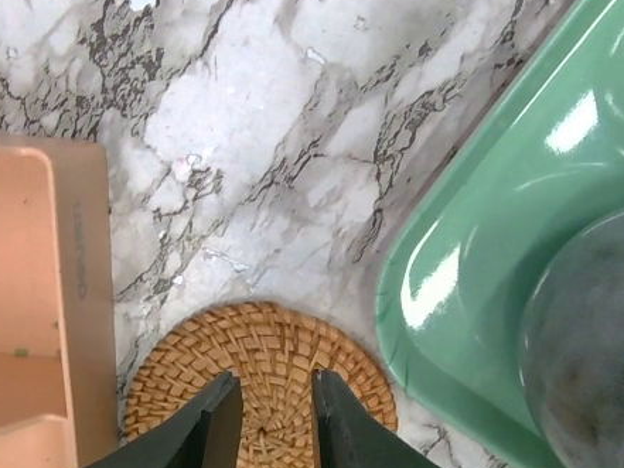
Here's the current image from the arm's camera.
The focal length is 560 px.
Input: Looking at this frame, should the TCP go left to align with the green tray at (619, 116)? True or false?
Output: false
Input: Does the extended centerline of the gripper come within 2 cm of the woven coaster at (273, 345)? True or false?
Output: false
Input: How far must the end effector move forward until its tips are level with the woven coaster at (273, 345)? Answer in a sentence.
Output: The forward offset of the woven coaster at (273, 345) from the gripper's fingertips along the tool axis is 42 mm.
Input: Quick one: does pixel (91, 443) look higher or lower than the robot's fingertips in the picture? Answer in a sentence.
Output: In the picture, pixel (91, 443) appears lower than the robot's fingertips.
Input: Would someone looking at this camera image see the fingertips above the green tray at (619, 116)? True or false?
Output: False.
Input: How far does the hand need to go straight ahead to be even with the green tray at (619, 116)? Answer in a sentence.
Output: Counting only the direction the gripper points, the green tray at (619, 116) is ahead of the jaw tips by 80 mm.
